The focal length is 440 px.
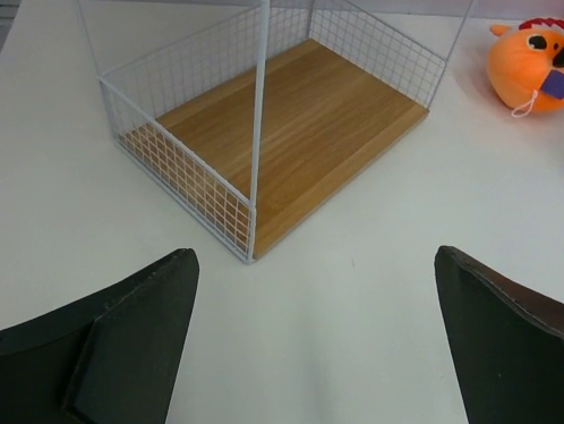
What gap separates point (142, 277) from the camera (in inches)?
4.63

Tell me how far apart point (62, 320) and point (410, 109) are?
48.9 centimetres

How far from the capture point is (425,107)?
0.520 meters

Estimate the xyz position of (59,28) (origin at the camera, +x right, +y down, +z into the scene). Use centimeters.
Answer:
(-27.8, -22.9, 56.2)

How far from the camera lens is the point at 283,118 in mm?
485

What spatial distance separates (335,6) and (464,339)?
64.3 centimetres

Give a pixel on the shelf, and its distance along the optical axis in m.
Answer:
(283, 121), 0.481 m

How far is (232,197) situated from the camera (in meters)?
0.403

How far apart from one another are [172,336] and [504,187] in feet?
1.459

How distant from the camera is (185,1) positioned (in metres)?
0.637

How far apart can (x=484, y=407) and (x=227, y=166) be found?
0.358 metres

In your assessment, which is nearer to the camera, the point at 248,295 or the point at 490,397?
the point at 490,397

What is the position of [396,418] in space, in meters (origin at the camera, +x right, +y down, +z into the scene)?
(0.085, 0.153, 0.323)

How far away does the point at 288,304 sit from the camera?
37.0 centimetres

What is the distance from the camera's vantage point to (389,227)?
42.6 centimetres

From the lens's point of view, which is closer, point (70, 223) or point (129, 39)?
point (70, 223)

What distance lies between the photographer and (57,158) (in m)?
0.440

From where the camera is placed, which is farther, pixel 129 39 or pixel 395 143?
pixel 129 39
